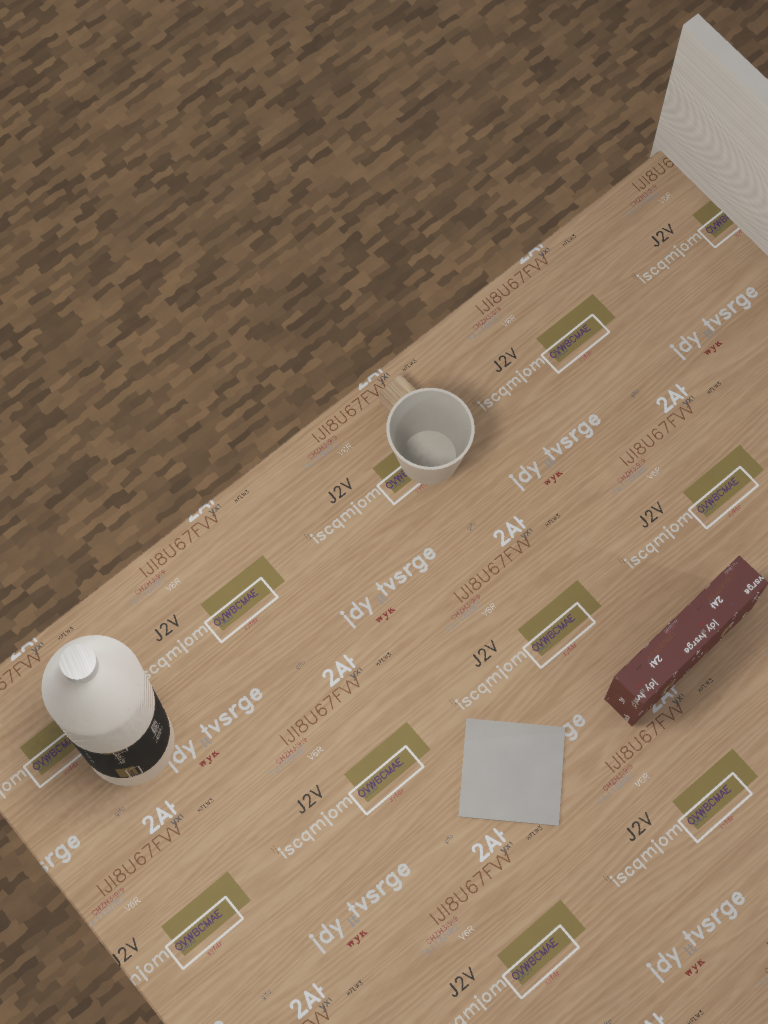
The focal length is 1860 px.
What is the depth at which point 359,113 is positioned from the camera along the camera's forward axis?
3.109 m

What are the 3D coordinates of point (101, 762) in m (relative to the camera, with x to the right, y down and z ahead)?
(-0.259, 0.229, 1.699)

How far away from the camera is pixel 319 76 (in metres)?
3.133

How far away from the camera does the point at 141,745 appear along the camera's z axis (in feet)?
5.516

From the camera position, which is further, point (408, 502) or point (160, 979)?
point (408, 502)

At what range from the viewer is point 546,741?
1.810 meters

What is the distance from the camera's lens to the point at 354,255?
3.022 meters

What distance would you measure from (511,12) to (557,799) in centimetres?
178.4

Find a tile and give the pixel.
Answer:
[512, 772]

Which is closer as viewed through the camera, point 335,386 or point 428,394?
point 428,394

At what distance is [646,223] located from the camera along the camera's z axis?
6.553 feet

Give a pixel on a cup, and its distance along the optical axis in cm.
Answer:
[430, 434], 191.5 cm

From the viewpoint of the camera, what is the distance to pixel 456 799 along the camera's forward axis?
1.795 metres

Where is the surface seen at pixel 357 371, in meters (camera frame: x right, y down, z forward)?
(-0.042, -0.224, 2.955)

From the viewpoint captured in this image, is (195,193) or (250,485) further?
(195,193)

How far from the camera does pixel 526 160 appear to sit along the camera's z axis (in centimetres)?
307.7

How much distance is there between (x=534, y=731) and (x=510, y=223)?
1.406 metres

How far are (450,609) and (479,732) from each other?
0.129m

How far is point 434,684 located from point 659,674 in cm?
22.9
